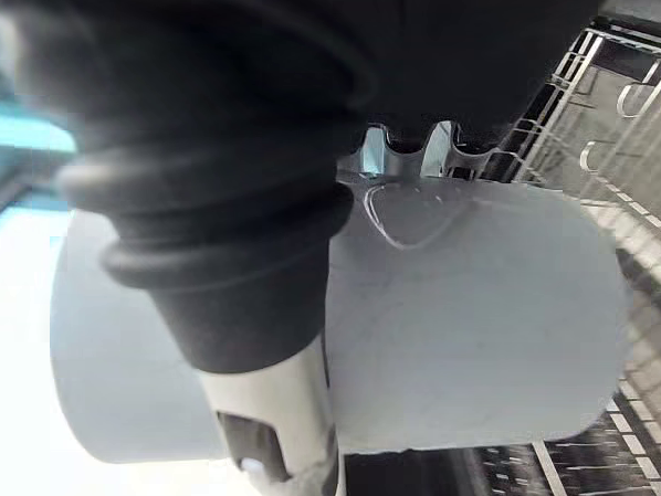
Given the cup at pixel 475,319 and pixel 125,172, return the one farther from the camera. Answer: That's the cup at pixel 475,319.
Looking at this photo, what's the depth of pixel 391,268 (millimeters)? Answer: About 82 millimeters from the camera.
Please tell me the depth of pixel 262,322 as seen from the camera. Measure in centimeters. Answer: Maybe 5.9 centimeters.
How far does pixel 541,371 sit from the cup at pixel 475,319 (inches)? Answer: Approximately 1.0 inches.
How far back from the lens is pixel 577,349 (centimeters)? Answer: Maybe 9.2 centimeters.
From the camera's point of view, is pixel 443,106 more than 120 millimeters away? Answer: no
